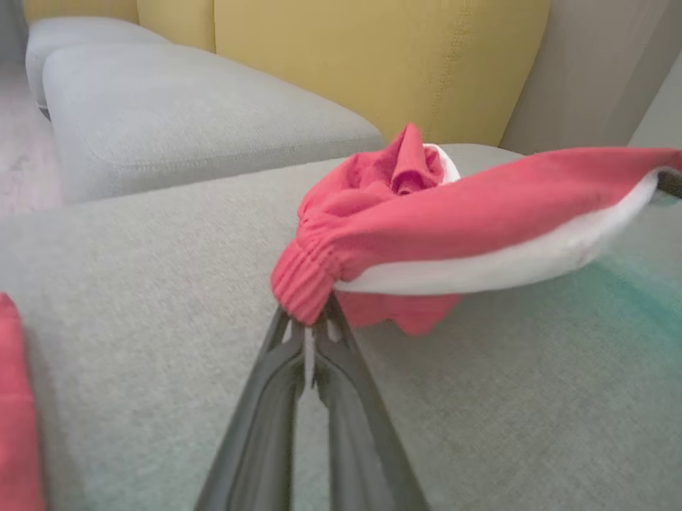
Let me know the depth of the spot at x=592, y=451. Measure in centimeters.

~16.9 centimeters.

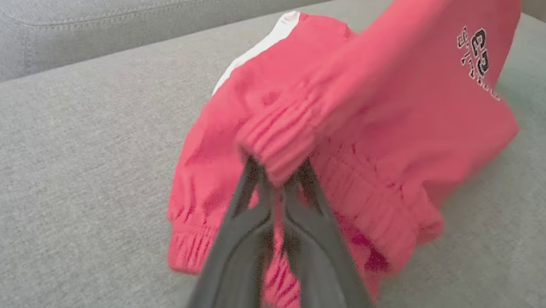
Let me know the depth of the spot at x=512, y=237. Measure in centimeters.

~23.1 centimeters.

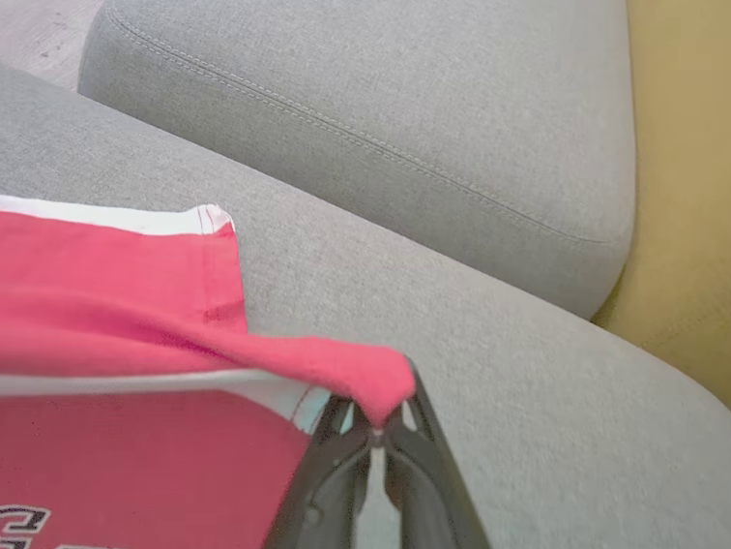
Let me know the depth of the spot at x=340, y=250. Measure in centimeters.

~28.6 centimeters.

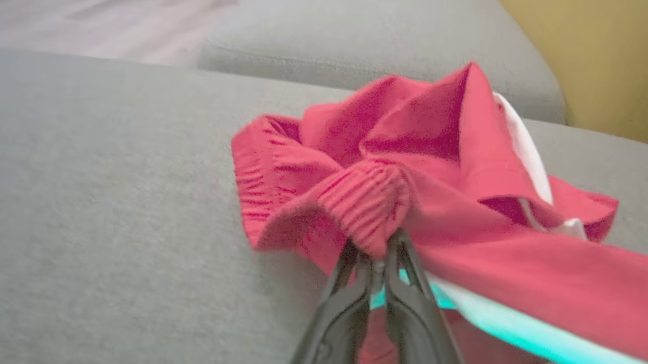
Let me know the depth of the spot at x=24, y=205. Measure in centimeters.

~19.9 centimeters.

